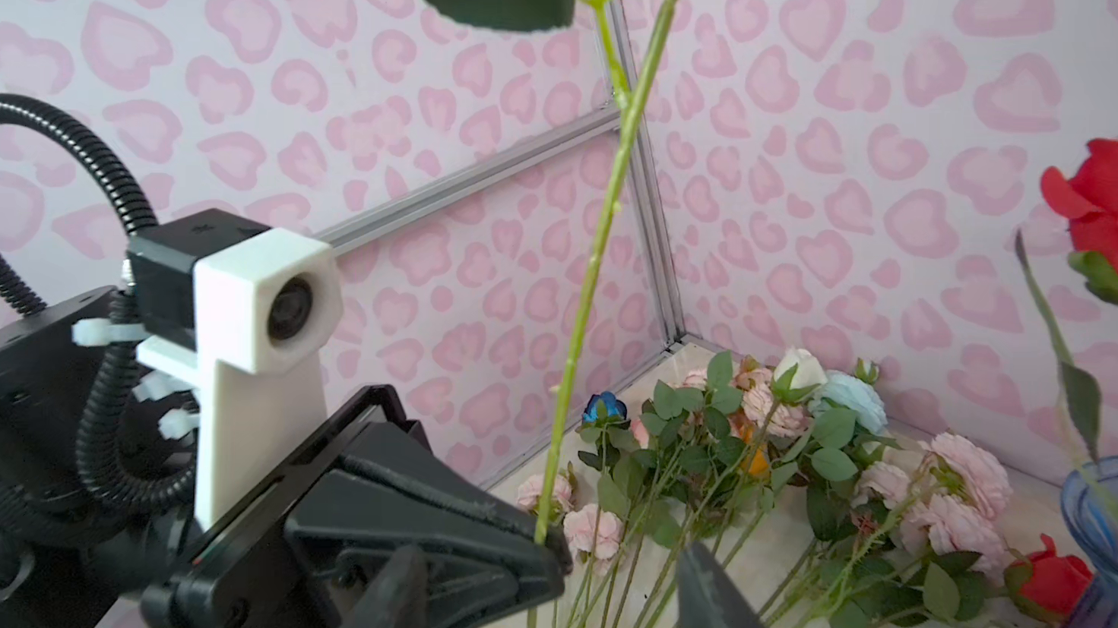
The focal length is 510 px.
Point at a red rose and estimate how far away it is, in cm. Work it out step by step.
Location: (1060, 577)
Edge pixels: (1024, 613), (1063, 556)
Apparent span = √((1063 − 1024)² + (613 − 556)²) = 69 px
Actual span ≈ 5.3 cm
Depth = focal length × actual span ÷ apparent span = 510 × 5.3 ÷ 69 = 39.2 cm
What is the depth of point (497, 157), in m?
0.703
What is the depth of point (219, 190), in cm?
57.8
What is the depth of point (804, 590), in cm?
48.9
